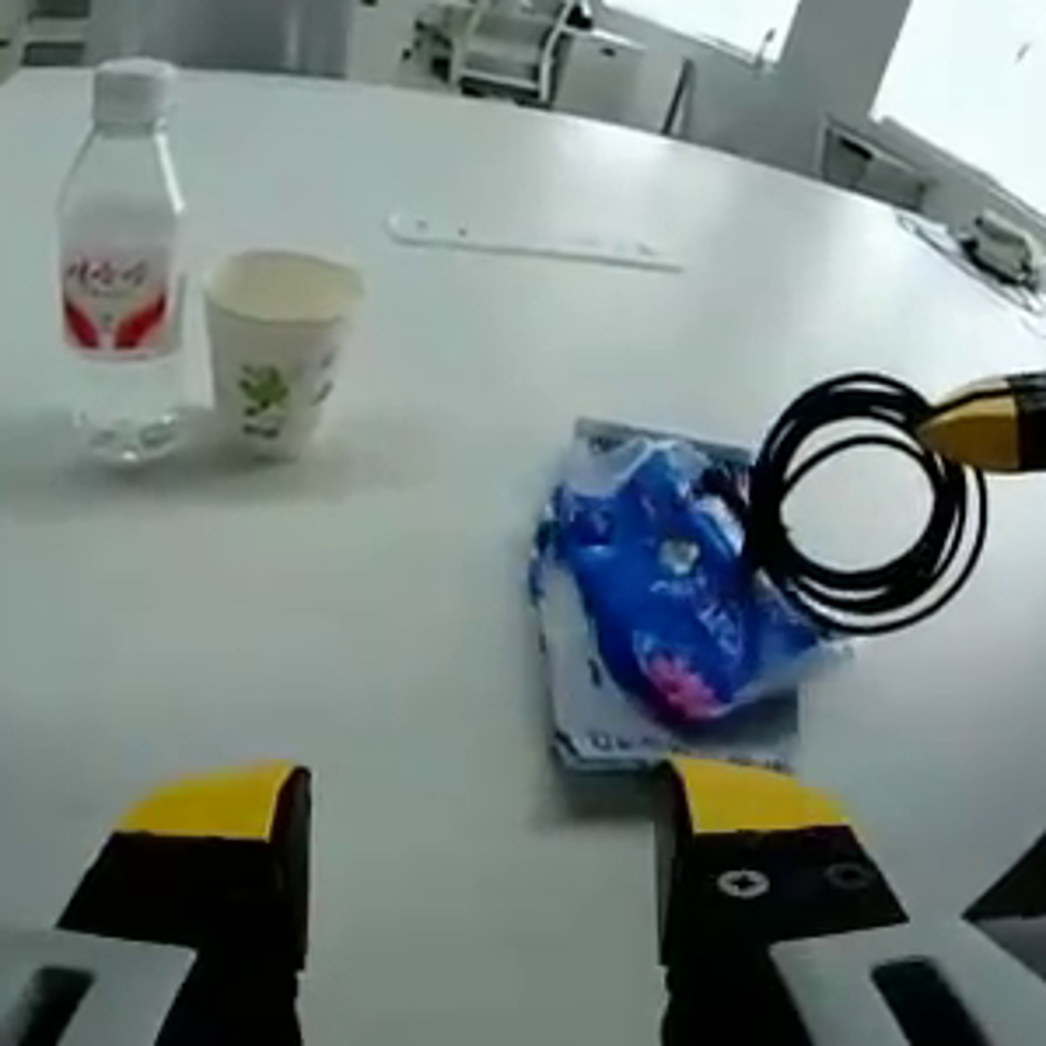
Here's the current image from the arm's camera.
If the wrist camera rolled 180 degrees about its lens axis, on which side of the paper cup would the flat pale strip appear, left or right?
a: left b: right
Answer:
a
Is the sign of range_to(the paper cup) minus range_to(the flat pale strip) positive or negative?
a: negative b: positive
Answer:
a
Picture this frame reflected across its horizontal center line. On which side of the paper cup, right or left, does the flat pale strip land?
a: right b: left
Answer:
a
